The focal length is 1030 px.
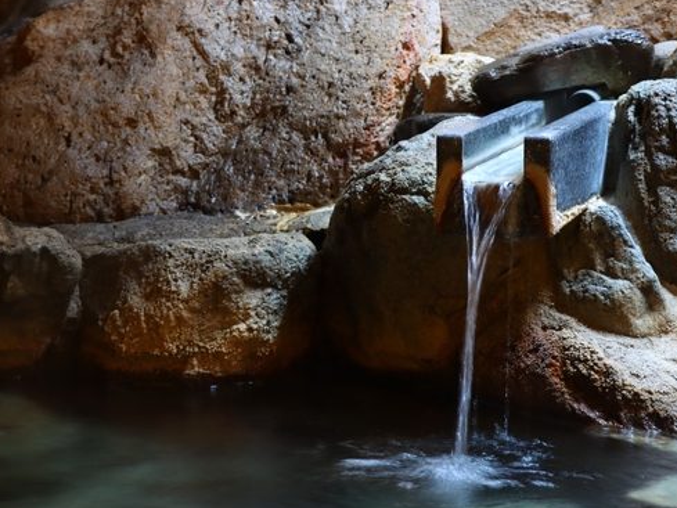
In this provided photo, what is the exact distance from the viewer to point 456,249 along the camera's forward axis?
513cm

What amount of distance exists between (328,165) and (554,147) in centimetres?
264

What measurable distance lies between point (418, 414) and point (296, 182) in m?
2.32

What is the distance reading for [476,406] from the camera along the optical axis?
16.8 ft

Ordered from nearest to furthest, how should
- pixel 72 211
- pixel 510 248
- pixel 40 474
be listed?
pixel 40 474 < pixel 510 248 < pixel 72 211

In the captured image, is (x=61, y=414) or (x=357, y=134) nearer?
(x=61, y=414)

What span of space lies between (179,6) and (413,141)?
8.00 feet

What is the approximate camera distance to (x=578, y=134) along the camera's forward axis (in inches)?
190

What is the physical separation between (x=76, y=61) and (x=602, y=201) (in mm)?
3756

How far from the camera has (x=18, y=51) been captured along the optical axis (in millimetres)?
7148

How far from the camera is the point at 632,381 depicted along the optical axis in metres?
4.74

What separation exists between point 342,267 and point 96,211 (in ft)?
6.37

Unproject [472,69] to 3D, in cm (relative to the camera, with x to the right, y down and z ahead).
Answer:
(91, -125, 699)

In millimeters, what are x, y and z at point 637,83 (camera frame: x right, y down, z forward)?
(1616, -921, 5606)

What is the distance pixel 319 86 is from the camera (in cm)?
707

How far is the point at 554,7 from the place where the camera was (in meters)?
7.61

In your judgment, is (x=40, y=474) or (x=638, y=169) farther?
(x=638, y=169)

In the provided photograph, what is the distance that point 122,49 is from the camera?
7.02 m

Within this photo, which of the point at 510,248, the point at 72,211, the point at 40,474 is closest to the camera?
the point at 40,474

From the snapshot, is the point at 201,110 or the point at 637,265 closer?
the point at 637,265

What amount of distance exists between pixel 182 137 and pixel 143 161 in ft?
1.07

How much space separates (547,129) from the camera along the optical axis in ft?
15.5

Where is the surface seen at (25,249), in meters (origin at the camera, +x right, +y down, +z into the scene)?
(-1.64, -0.02, 5.32)
